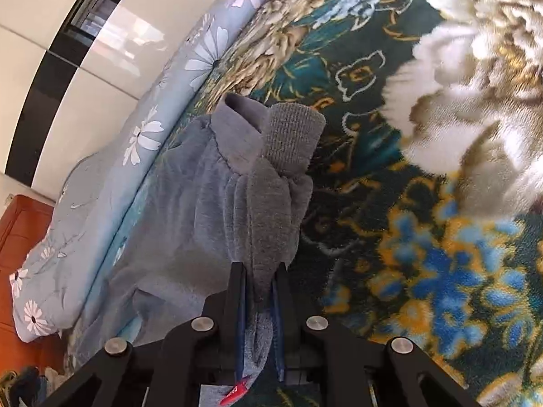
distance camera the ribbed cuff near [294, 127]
5.9 inches
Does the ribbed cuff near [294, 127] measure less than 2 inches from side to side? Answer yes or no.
Yes
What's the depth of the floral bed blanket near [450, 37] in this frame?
5.4 inches
